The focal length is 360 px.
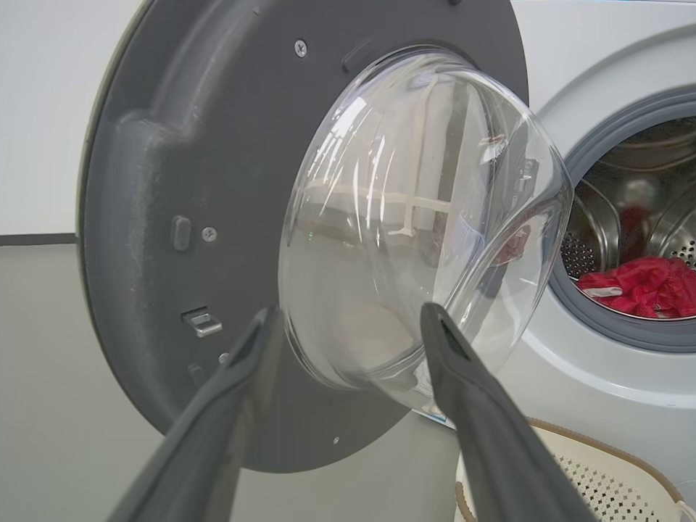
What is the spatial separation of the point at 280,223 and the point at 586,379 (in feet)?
1.723

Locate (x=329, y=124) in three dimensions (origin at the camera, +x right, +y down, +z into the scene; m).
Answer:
(-0.009, -0.067, 0.173)

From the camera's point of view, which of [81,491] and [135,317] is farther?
[81,491]

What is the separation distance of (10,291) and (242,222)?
1260 mm

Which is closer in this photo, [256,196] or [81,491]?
[256,196]

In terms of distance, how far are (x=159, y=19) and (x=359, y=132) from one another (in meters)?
0.095

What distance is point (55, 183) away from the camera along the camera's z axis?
122.3 cm

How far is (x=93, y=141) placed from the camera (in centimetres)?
12.2

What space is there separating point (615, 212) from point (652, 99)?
373mm

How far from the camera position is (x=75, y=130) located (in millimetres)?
1164

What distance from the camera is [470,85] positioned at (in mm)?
210

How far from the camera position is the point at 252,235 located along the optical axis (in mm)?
158

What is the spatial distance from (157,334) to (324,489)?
531 millimetres

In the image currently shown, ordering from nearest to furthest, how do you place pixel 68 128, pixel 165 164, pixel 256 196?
pixel 165 164 < pixel 256 196 < pixel 68 128

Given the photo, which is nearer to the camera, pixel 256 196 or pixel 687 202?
pixel 256 196

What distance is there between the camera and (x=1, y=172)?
3.851 ft

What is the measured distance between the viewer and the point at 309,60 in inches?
6.12

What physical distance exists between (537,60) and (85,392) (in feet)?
3.021

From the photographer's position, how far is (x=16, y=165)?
117.5 centimetres

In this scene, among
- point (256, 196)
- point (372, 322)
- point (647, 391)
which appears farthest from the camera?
point (647, 391)

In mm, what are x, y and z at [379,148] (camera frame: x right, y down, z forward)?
(17, -59, 184)

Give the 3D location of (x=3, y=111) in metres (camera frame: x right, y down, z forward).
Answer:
(-1.104, -0.479, 1.098)

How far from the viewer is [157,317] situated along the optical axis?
0.423 feet
